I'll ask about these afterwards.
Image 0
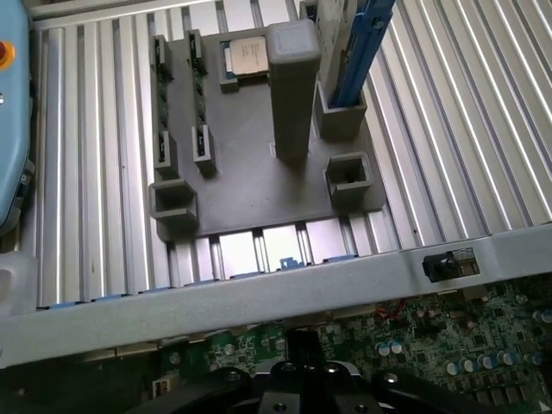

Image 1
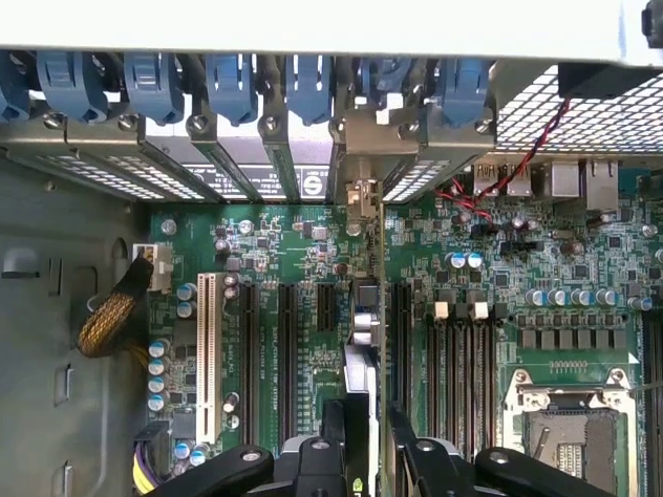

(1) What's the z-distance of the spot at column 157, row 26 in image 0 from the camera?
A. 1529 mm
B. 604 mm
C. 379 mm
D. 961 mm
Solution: C.
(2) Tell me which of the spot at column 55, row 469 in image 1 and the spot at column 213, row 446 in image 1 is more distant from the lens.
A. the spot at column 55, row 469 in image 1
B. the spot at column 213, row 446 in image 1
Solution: B.
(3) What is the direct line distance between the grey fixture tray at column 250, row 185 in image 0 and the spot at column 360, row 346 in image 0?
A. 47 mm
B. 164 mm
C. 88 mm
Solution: B.
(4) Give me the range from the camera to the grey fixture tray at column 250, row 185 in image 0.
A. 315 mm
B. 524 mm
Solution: A.
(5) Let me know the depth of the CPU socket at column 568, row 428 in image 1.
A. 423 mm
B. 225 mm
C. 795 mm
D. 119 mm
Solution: B.
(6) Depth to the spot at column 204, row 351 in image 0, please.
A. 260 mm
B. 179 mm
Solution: A.
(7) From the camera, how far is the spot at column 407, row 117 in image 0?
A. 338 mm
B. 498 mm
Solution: A.
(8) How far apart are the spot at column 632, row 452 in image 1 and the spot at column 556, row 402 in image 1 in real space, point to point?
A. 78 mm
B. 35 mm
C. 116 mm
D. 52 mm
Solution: D.
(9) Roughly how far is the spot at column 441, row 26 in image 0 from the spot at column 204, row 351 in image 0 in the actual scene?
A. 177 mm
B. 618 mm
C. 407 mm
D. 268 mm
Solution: C.
